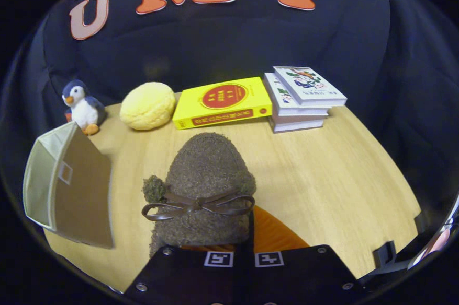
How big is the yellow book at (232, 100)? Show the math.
Physical span ≈ 26.2 cm
Edges: (175, 109), (268, 95)
Apparent span = √((268 - 175)² + (109 - 95)²) = 94 px
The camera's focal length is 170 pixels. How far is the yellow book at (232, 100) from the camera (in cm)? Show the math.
Depth = focal length × physical span / apparent span = 170 × 26.2 / 94 = 47.4 cm
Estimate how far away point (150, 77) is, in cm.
60.2
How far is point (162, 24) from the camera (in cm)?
43.9
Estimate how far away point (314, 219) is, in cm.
26.1
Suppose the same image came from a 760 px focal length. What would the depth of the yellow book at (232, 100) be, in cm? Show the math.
Depth = focal length × physical span / apparent span = 760 × 26.2 / 94 = 211.8 cm
